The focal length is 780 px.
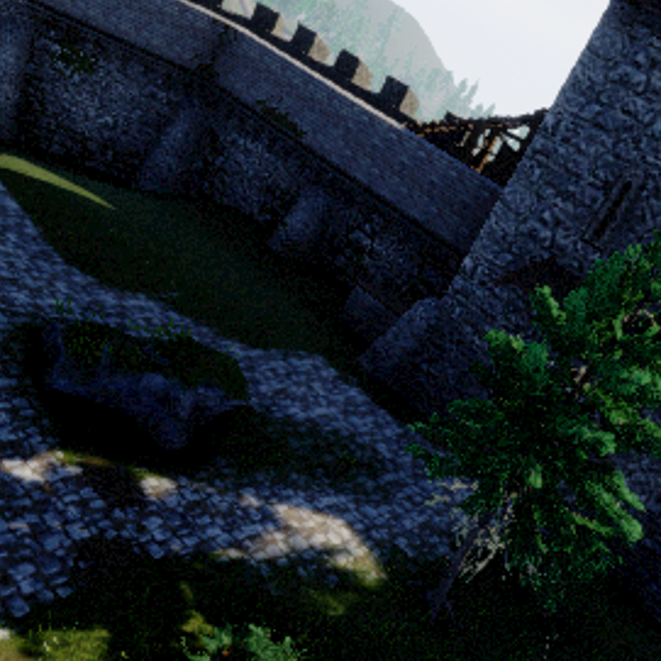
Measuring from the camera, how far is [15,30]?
33.6 metres

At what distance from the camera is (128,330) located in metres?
21.2

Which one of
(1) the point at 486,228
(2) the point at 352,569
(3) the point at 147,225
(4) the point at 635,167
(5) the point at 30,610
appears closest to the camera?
(5) the point at 30,610

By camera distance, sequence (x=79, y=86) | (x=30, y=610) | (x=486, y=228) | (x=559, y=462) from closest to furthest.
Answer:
(x=30, y=610) < (x=559, y=462) < (x=486, y=228) < (x=79, y=86)

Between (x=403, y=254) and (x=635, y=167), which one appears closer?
(x=635, y=167)

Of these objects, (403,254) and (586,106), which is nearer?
(586,106)

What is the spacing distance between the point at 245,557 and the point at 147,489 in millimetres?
2463

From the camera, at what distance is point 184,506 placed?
16.4 m

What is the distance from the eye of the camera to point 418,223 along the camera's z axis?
94.8ft

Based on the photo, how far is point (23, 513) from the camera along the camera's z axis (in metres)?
14.5

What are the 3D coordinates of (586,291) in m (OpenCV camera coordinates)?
(4.44, -0.71, 13.40)

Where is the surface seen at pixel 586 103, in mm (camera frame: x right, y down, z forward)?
(7326, -6516, 21823)

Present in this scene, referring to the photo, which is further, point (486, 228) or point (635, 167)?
point (486, 228)

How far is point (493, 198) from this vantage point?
27.1m

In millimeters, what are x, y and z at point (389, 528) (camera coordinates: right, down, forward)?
(1441, 4703, 19096)

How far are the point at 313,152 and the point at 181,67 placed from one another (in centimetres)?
812

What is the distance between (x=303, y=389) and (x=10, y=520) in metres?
10.2

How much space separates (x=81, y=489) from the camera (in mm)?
15579

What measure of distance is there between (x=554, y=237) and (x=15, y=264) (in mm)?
15249

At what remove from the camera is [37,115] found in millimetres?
35833

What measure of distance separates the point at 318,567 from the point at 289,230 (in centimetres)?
1758

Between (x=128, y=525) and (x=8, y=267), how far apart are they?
30.1 ft

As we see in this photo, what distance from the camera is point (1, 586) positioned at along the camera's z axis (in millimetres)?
13014
